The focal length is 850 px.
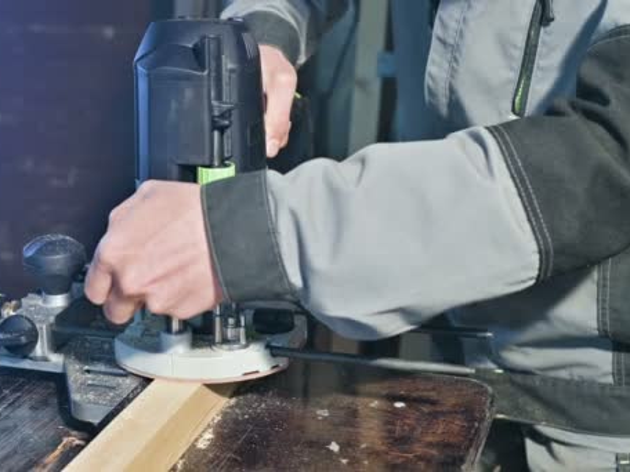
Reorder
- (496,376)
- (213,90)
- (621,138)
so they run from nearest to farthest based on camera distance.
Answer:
(621,138) < (213,90) < (496,376)

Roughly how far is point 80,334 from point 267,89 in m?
0.39

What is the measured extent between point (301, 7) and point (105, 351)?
0.59m

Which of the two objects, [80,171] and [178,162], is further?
[80,171]

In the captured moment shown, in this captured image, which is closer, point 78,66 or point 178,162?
point 178,162

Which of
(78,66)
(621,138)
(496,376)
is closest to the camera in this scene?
(621,138)

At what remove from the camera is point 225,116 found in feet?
2.94

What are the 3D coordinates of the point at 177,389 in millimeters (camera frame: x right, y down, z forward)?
(-146, 164, 904)

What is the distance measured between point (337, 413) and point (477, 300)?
25 centimetres

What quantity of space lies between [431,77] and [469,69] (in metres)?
0.06

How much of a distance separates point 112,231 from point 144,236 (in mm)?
38

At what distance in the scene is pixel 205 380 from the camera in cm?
92

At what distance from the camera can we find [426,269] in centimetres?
76

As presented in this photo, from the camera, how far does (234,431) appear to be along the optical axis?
90cm

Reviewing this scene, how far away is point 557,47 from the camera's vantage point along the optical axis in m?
0.88

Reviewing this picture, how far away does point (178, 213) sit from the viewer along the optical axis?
2.58ft

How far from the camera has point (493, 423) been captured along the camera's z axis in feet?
3.67

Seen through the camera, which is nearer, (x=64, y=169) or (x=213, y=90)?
(x=213, y=90)

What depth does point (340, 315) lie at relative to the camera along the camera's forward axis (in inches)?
30.6

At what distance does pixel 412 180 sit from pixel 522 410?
1.34 ft

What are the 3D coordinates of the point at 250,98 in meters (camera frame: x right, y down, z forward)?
(-0.07, -0.15, 0.93)

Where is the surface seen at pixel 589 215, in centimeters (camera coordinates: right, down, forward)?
(24, -2, 76)

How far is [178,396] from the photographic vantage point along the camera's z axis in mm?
886
